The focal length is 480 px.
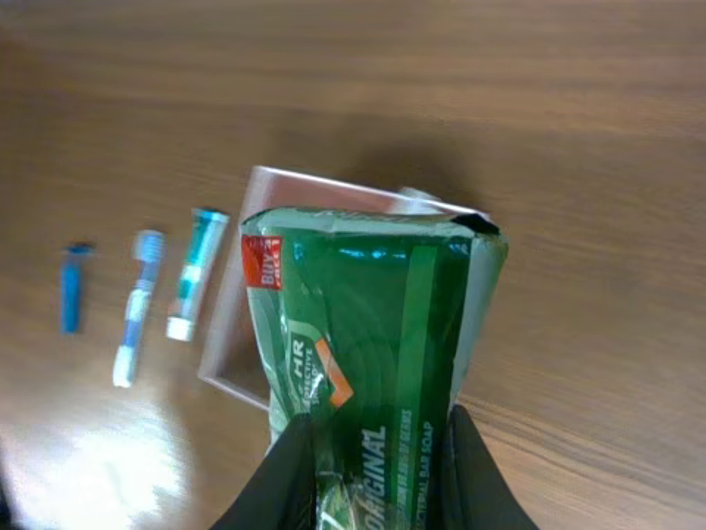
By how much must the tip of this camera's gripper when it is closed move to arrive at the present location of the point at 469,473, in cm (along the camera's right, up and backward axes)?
(1.6, 0.6, 3.0)

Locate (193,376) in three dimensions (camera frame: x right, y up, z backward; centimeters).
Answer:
(-17.8, -12.4, -53.2)

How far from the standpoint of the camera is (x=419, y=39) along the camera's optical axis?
463mm

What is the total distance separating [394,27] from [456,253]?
46.6 centimetres

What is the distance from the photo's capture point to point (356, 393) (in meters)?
0.083

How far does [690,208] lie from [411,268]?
37.9 centimetres

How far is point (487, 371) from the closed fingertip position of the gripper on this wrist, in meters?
0.338

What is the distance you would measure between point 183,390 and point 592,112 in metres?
0.494

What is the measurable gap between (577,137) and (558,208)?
6.1cm

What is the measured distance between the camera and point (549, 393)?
1.267 ft

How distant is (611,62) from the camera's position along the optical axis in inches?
15.44

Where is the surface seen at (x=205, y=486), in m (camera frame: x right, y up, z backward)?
(-0.159, -0.239, -0.512)

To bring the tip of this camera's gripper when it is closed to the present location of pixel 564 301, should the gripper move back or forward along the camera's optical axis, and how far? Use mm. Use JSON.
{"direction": "forward", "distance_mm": 294}

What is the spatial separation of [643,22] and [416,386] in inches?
17.30

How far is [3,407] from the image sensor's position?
659mm

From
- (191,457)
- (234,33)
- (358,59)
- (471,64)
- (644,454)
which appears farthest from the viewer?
(234,33)

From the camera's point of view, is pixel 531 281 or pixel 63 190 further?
pixel 63 190

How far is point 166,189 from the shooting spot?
22.66 inches

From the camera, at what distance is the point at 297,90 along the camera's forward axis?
514mm

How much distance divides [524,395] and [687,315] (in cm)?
13.5

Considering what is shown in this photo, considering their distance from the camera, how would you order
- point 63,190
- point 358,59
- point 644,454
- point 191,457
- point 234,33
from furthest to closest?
point 63,190, point 234,33, point 191,457, point 358,59, point 644,454

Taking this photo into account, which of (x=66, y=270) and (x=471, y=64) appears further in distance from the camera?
(x=66, y=270)

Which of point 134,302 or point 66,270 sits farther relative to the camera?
point 66,270

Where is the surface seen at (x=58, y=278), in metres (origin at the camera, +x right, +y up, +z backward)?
(-0.399, -0.019, -0.640)

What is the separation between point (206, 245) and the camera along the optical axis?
52.9 cm

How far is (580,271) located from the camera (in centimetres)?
38.6

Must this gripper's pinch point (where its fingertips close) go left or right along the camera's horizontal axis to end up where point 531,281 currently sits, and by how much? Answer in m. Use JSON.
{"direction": "right", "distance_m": 0.150}
